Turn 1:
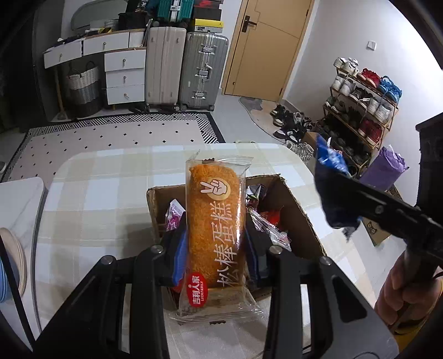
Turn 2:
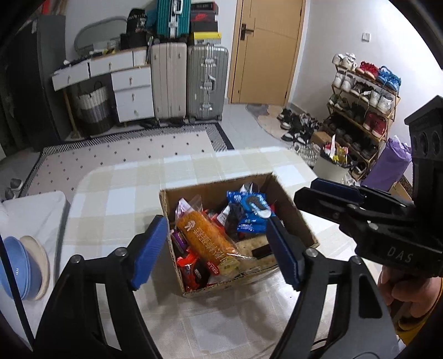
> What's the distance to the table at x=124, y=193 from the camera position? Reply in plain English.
Seen from the camera, the table at x=124, y=193 lies at a depth of 1.5 feet.
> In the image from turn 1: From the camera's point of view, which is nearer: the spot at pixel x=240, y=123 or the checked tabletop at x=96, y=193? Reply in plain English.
Of the spot at pixel x=240, y=123 and the checked tabletop at x=96, y=193, nearest the camera position is the checked tabletop at x=96, y=193.
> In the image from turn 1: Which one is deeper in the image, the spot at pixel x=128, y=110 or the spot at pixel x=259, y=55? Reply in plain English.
Seen from the camera, of the spot at pixel x=259, y=55 and the spot at pixel x=128, y=110 the further one is the spot at pixel x=259, y=55.
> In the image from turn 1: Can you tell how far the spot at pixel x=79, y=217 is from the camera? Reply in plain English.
Along the camera's viewing axis, the spot at pixel x=79, y=217 is 1.0 feet out.
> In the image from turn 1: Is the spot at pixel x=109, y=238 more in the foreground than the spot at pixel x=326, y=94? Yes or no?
yes
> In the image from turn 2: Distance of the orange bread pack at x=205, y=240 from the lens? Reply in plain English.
The orange bread pack at x=205, y=240 appears at a camera distance of 0.9 feet.
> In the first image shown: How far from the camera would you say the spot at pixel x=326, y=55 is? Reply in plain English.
Relative to the camera, the spot at pixel x=326, y=55 sits at a depth of 5.5 feet.
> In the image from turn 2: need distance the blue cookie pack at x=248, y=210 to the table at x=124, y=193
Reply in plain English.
Straight-line distance, the blue cookie pack at x=248, y=210 to the table at x=124, y=193: 1.2 feet.
